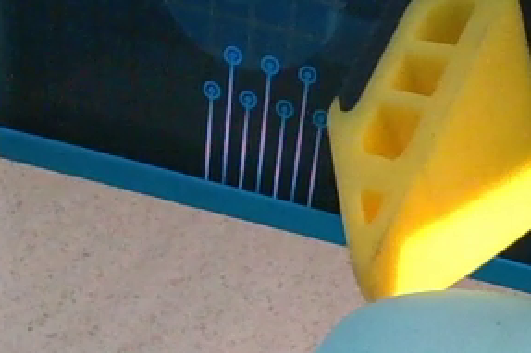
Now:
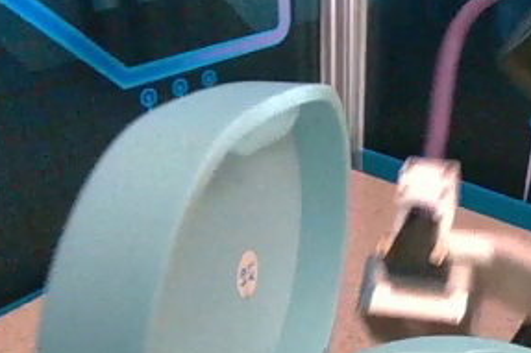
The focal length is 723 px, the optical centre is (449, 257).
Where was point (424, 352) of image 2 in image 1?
moved
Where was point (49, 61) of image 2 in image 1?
out of view
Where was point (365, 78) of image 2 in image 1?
out of view
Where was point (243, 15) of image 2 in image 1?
out of view
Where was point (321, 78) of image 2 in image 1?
out of view
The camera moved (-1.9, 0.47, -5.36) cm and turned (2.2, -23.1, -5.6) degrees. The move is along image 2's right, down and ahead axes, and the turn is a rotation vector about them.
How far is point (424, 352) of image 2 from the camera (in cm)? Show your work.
Match in image 1: it moved, so can't triangulate
Estimated depth ≈ 9.1 cm
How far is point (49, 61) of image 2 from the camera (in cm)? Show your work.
Match in image 1: out of view, so can't triangulate
Estimated depth ≈ 57.1 cm
